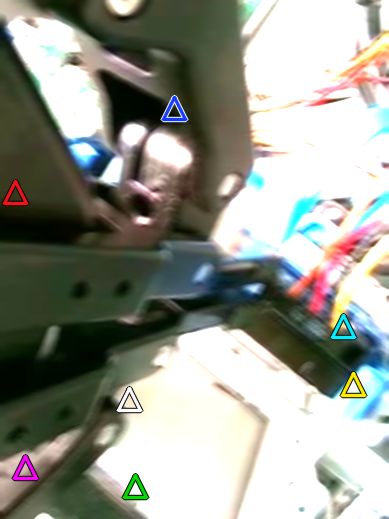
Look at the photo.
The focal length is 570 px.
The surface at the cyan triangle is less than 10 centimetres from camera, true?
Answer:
no
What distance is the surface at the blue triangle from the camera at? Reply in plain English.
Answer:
From the viewpoint of this photo, the surface at the blue triangle is 9.7 centimetres away.
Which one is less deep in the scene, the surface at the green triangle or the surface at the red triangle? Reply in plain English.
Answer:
Out of the surface at the green triangle and the surface at the red triangle, closest to the camera is the surface at the red triangle.
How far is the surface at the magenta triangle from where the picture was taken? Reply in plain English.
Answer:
The depth of the surface at the magenta triangle is 10.8 centimetres.
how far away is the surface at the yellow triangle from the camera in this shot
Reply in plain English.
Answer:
In this image, the depth of the surface at the yellow triangle is roughly 15.6 centimetres.
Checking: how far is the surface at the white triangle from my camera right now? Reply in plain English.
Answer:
The surface at the white triangle appears at a camera distance of 24.2 centimetres.
